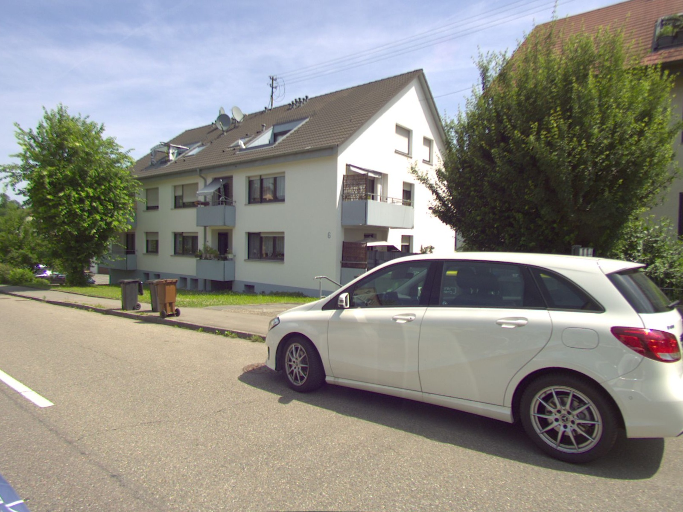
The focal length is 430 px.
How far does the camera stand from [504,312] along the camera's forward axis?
142 inches

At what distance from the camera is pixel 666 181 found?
7742 mm

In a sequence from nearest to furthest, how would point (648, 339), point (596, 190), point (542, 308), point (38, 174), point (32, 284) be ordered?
point (648, 339) → point (542, 308) → point (596, 190) → point (38, 174) → point (32, 284)

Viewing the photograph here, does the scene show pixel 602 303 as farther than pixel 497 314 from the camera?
No

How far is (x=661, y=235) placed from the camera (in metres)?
9.15

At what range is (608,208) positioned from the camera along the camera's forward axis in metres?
7.38

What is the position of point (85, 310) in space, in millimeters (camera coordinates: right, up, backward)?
(-8298, -1723, -13318)

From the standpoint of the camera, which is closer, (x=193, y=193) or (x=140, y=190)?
(x=193, y=193)

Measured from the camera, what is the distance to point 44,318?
12188 mm

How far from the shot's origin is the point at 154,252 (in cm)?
2627

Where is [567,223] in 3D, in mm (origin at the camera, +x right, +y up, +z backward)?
(4459, 623, -8715)

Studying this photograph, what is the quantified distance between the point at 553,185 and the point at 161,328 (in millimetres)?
8973

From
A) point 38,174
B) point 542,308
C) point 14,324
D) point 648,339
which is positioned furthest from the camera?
point 38,174

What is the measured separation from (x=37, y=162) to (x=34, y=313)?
13.2 m

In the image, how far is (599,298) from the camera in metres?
3.24

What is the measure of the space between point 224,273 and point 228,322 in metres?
11.0

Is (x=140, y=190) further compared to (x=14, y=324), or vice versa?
(x=140, y=190)

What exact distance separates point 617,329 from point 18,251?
33.7m

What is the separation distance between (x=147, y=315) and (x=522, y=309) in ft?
36.4

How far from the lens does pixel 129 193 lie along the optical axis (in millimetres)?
23301

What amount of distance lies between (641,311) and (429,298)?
5.15 feet

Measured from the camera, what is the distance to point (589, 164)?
707 cm

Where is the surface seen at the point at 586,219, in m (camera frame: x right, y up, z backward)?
(4.25, 0.61, -7.68)
